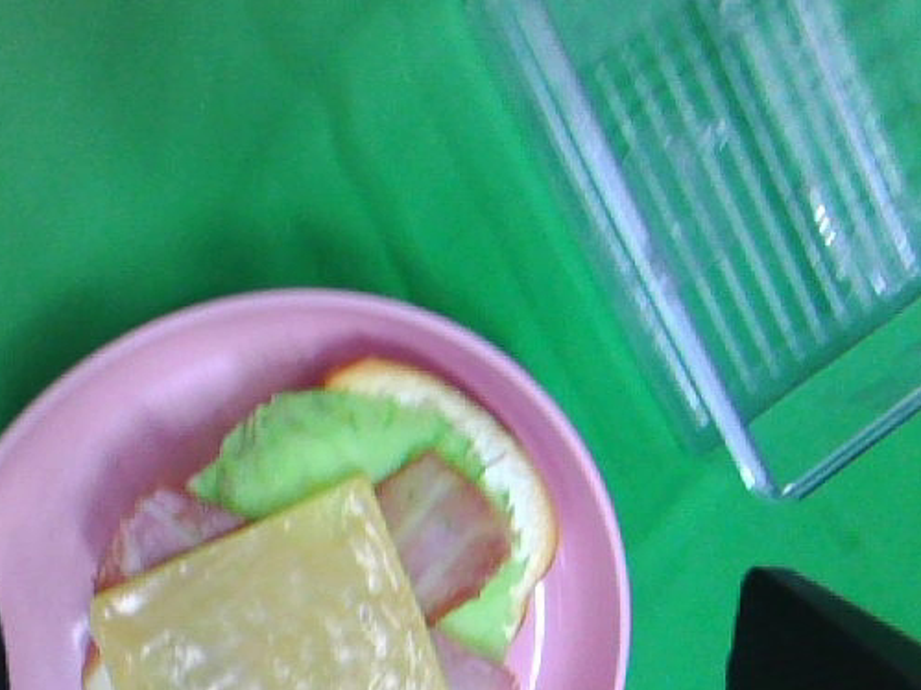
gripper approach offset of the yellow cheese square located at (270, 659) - 11.7 centimetres
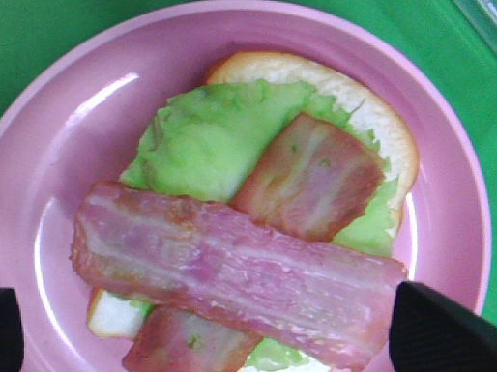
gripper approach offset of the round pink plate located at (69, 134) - 8.3 centimetres
